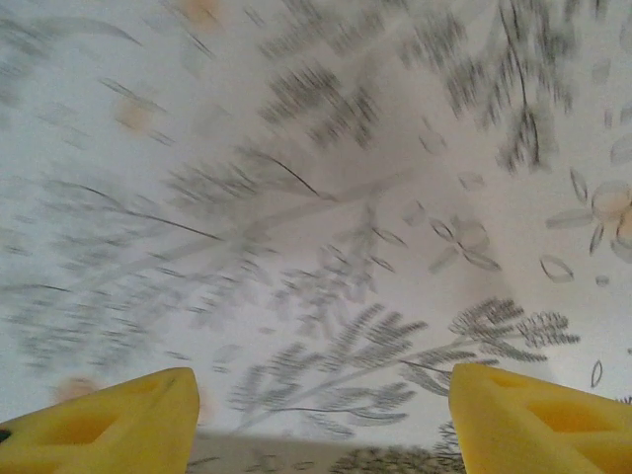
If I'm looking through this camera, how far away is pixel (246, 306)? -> 126 mm
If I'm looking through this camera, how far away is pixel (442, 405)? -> 117 mm
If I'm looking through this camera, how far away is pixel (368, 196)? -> 116 mm
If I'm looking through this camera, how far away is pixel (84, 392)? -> 141 mm
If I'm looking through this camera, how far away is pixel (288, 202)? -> 121 mm
